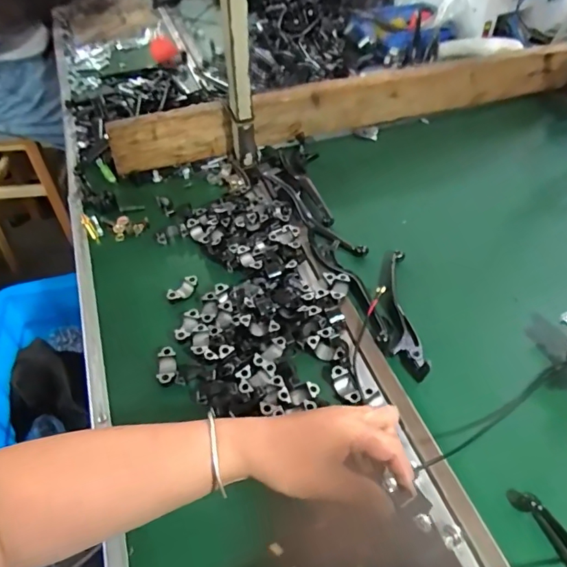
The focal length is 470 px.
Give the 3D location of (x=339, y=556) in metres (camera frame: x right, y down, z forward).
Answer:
(0.045, 0.219, 0.380)

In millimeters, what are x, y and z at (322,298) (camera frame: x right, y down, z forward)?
(47, 18, 558)

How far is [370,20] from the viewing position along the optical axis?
110.6 centimetres

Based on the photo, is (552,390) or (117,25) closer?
(552,390)

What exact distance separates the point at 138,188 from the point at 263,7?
78.7cm

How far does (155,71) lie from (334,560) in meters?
0.955

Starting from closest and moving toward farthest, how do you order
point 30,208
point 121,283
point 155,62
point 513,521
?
point 513,521 → point 121,283 → point 155,62 → point 30,208

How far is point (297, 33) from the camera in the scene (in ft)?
3.789

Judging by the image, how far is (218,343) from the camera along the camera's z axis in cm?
51.9

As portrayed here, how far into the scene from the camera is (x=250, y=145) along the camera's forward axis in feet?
2.439

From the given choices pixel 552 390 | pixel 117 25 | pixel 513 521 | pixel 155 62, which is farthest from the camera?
pixel 117 25

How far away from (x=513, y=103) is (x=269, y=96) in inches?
19.24

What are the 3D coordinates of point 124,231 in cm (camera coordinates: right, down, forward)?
(-22.4, -7.3, 66.7)

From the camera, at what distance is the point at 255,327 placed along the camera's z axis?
1.727 feet

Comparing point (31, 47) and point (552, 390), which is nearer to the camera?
point (552, 390)

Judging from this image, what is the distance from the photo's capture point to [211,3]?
4.281ft

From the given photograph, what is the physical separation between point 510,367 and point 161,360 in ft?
1.240

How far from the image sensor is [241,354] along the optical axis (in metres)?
0.519

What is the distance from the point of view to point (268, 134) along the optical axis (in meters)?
0.785

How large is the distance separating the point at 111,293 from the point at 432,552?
447 mm

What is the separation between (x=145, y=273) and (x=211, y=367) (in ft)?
0.606

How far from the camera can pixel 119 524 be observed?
34.7 cm

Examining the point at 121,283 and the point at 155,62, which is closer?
the point at 121,283
